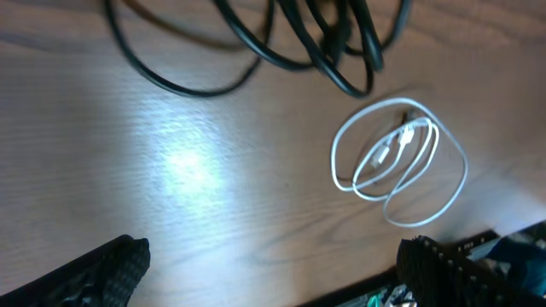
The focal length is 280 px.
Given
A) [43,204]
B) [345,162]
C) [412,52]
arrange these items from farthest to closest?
[345,162] → [412,52] → [43,204]

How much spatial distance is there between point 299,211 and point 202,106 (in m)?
0.16

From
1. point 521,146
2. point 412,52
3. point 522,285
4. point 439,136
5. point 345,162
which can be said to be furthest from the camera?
point 522,285

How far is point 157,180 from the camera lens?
0.20 metres

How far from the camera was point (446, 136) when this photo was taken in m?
0.31

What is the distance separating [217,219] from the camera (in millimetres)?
242

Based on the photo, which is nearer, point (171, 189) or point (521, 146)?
point (171, 189)

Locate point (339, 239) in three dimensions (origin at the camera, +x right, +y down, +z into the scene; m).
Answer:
(0.080, 0.107, 0.347)

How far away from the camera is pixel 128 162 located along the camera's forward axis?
0.18 meters

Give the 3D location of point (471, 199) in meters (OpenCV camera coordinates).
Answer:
(0.317, 0.073, 0.443)

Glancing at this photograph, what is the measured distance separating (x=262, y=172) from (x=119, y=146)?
0.11m

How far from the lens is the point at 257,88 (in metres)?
0.18

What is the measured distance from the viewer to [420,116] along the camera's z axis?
0.27 meters

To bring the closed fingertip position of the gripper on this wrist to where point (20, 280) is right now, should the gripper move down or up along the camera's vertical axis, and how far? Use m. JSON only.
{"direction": "down", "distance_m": 0.058}

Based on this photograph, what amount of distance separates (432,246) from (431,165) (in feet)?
0.94

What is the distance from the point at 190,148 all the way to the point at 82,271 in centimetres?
12.8

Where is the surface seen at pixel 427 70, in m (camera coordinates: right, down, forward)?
(0.132, -0.072, 0.238)

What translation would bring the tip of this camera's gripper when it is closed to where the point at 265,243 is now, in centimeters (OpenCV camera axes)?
(-0.9, 6.0, 19.6)

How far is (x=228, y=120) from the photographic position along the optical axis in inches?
7.51

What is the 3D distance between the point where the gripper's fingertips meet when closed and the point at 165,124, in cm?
11.7

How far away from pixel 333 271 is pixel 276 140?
267 mm

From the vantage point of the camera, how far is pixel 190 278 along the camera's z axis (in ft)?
0.91

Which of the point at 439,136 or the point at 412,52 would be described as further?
the point at 439,136

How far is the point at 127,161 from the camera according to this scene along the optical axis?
0.18m

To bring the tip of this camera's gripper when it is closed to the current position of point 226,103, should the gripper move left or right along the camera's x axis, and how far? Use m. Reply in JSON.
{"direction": "left", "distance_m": 0.031}

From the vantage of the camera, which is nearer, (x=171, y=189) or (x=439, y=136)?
(x=171, y=189)

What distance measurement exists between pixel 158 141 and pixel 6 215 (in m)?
0.10
